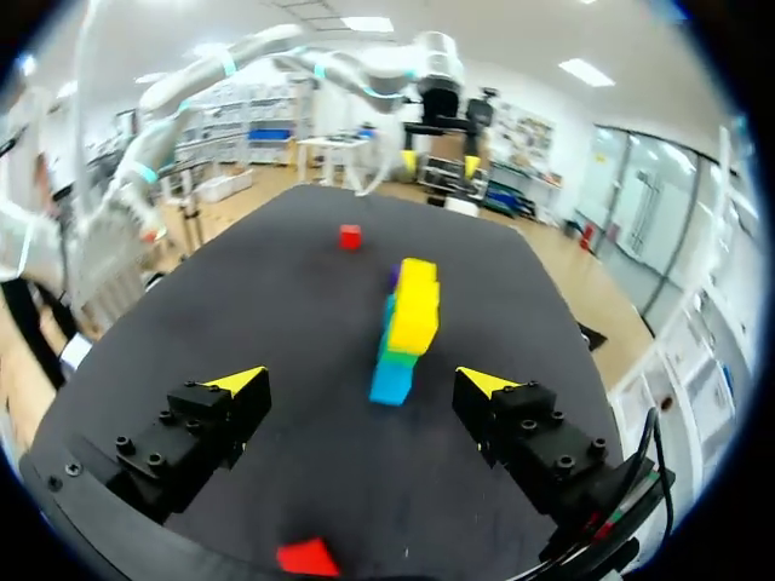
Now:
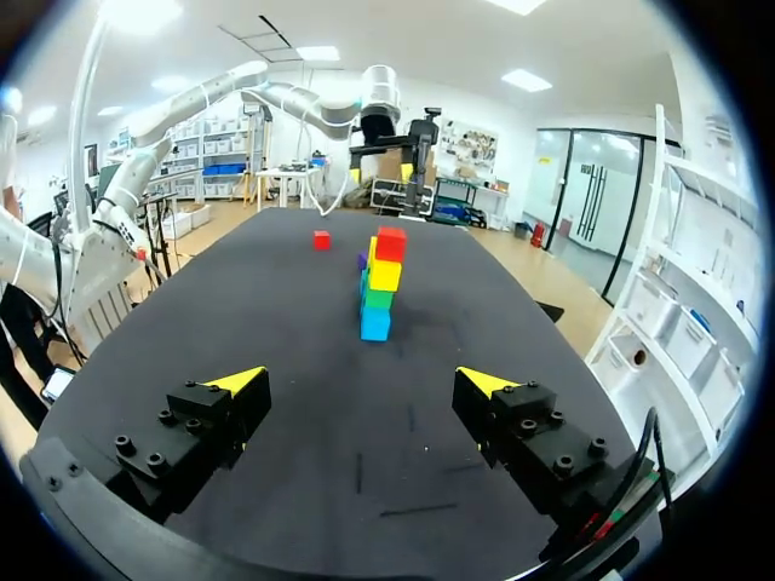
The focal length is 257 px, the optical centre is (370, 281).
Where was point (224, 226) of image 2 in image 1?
[262, 196]
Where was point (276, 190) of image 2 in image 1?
[322, 159]
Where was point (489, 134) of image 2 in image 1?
[546, 123]
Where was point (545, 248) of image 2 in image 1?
[593, 253]
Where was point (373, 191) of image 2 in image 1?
[423, 168]
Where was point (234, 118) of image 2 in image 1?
[280, 84]
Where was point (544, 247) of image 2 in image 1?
[592, 251]
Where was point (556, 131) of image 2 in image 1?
[614, 130]
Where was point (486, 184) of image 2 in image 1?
[539, 175]
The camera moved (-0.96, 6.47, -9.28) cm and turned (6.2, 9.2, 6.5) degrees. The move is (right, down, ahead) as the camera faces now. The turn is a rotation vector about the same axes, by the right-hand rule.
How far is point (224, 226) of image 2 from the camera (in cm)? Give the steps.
In image 1: (262, 196)
Lens distortion: too large to triangulate
Depth by eye ≈ 278.5 cm
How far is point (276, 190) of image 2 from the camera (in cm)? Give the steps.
In image 1: (322, 159)
Lens distortion: too large to triangulate
Depth by eye ≈ 390.3 cm
